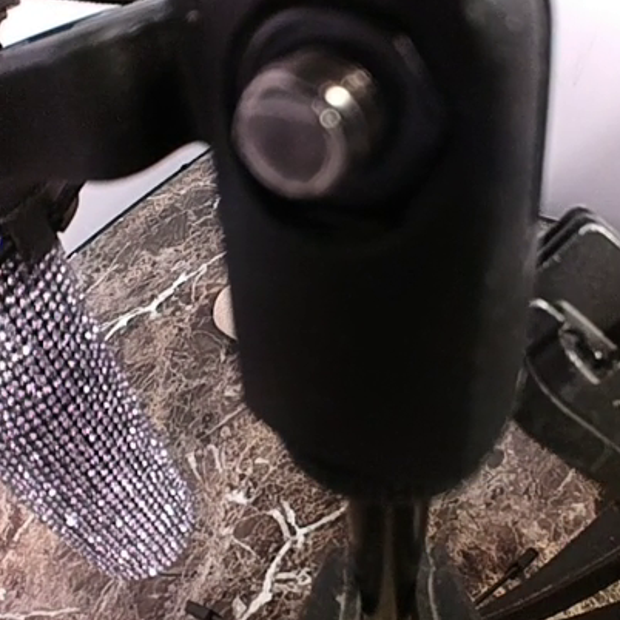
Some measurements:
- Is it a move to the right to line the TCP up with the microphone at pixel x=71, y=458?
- No
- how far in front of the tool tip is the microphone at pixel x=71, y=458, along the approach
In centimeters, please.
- 1.1 centimeters.
